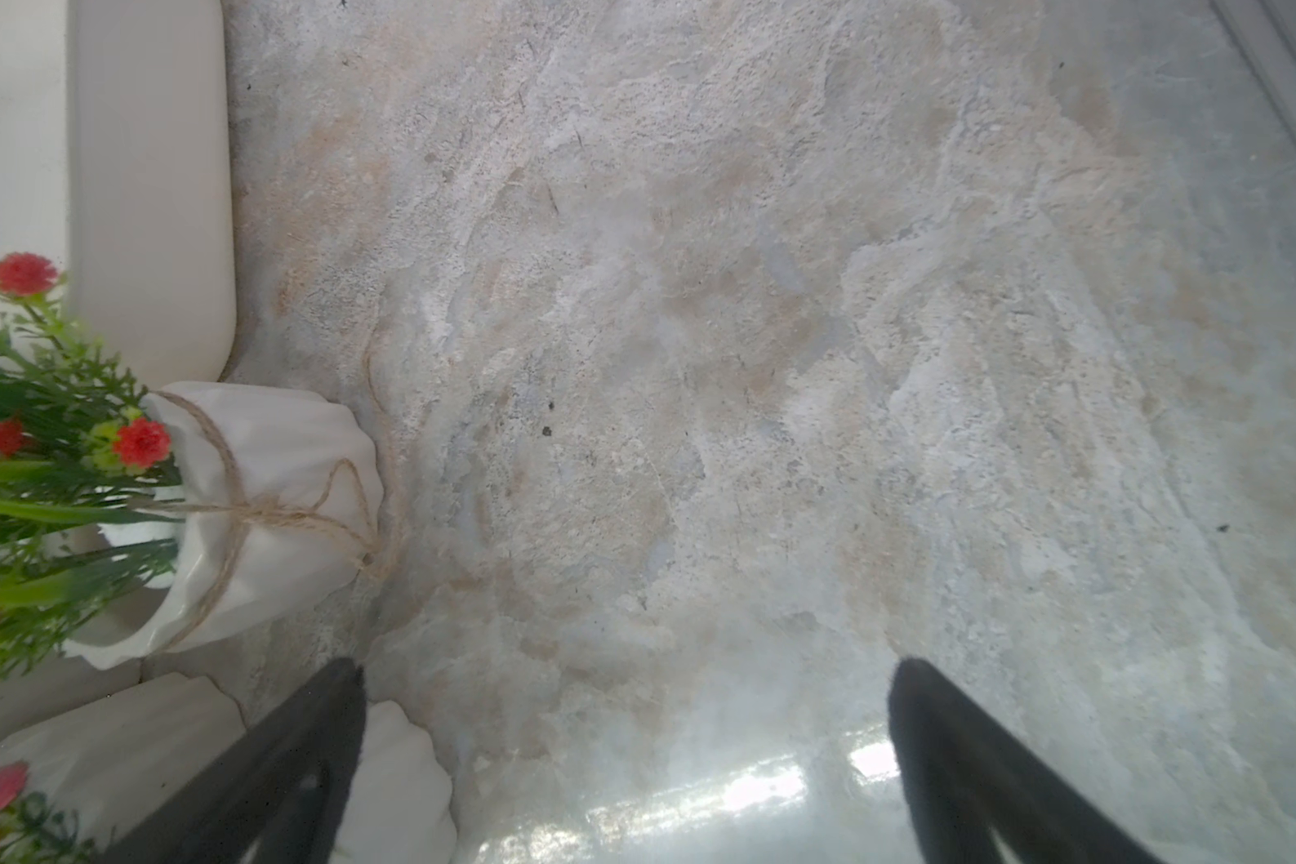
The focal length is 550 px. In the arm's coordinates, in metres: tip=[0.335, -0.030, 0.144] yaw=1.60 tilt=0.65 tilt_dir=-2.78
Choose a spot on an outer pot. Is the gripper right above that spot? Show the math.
Outer pot: pixel (264, 487)
Where the gripper would land: (721, 556)
Gap right in the picture ≈ -0.160 m
Gap up in the picture ≈ 0.027 m
Picture right, in the arm's axes = (cos(yaw), sin(yaw)) = (cos(1.60), sin(1.60)) = (-0.029, 1.000)
Picture up, in the arm's axes = (-sin(yaw), cos(yaw)) = (-1.000, -0.029)
Move = gap right · picture right + gap up · picture up = -0.160 · (-0.029, 1.000) + 0.027 · (-1.000, -0.029) = (-0.022, -0.161) m
New position = tip + move = (0.335, -0.030) + (-0.022, -0.161) = (0.313, -0.191) m
Length of the move = √((-0.022)² + (-0.161)²) = 0.162 m
Lined up (within 0.02 m)? 0.162 ≥ 0.02, so no
